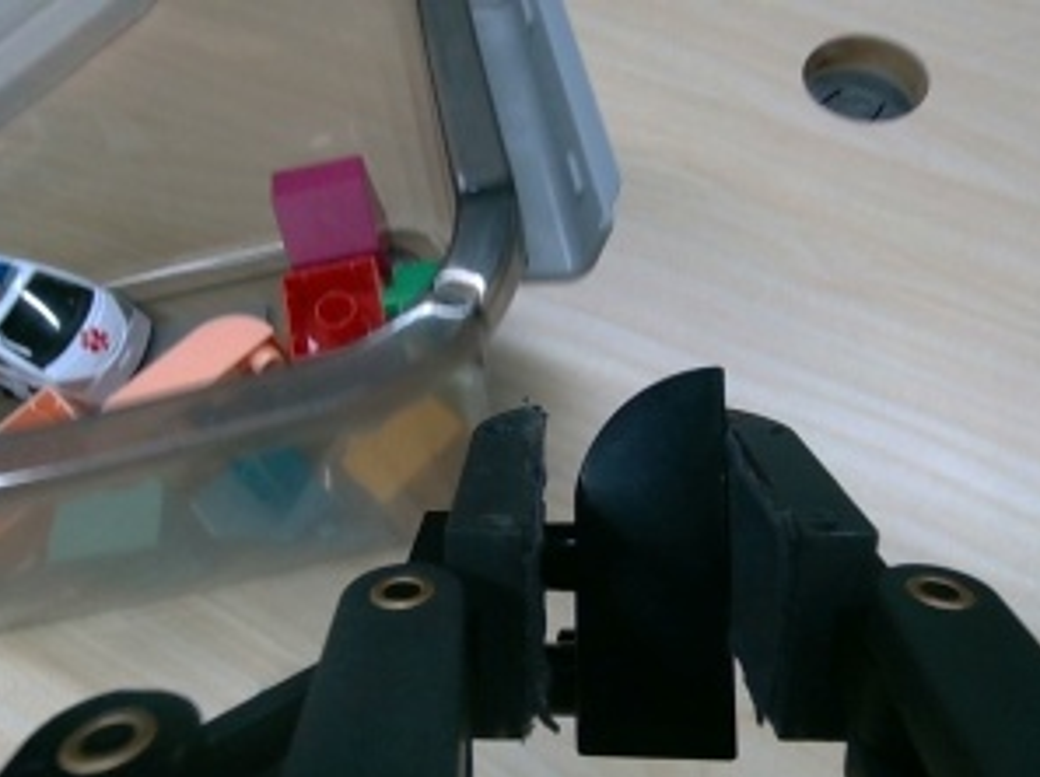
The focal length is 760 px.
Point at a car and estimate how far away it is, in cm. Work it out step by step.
Pixel: (29, 327)
Opposite edges: (10, 392), (41, 266)
Span in pixels = √((41 - 10)² + (392 - 266)²) = 130 px
Physical span ≈ 4.4 cm
Distance from the camera = focal length · physical span / span in pixels = 760 · 4.4 / 130 = 25.7 cm
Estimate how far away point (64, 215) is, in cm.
30.6
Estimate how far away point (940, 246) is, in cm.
27.2
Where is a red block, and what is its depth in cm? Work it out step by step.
Pixel: (334, 292)
Opposite edges: (289, 312), (379, 299)
Span in pixels = √((379 - 289)² + (312 - 299)²) = 91 px
Physical span ≈ 3.0 cm
Distance from the camera = focal length · physical span / span in pixels = 760 · 3.0 / 91 = 25.1 cm
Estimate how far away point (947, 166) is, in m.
0.287
